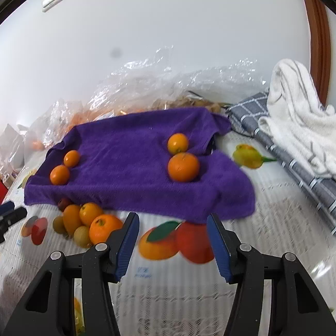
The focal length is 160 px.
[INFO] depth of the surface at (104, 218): 15.1 centimetres
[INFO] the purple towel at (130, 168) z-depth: 24.6 centimetres
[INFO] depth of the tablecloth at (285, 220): 14.4 centimetres
